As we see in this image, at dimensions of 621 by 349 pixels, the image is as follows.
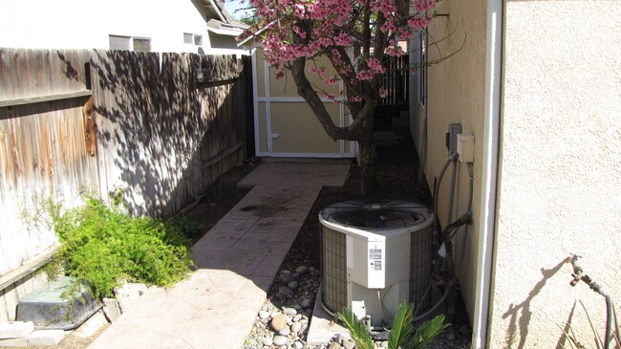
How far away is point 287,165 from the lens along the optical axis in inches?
435

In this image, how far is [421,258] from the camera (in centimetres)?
456

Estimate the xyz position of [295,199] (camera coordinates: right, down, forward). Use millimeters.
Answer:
(-217, 364, 8656)

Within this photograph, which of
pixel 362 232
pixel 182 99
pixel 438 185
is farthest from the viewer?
pixel 182 99

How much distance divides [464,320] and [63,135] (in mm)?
3925

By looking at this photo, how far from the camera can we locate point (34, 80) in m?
5.05

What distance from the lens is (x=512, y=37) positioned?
3494 millimetres

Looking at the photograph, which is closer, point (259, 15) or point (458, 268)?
point (458, 268)

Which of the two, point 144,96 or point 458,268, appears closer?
point 458,268

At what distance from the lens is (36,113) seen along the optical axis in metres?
5.12

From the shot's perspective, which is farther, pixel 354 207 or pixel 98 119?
pixel 98 119

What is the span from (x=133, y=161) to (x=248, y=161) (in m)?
4.62

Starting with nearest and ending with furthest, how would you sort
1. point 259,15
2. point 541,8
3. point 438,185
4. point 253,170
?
point 541,8 < point 438,185 < point 259,15 < point 253,170

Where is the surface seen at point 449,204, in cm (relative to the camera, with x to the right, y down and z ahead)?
(117, 25, 498)

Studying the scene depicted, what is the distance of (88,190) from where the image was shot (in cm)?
588

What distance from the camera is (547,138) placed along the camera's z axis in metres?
3.55

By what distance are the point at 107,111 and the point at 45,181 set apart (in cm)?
127

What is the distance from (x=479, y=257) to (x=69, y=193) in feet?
12.5

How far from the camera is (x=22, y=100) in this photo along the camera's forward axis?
485cm

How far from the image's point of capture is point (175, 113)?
7.98 metres

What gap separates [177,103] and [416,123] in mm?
6086

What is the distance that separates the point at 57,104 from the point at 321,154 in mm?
6270

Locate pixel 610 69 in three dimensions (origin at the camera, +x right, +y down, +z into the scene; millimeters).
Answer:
(1745, -610, 3434)
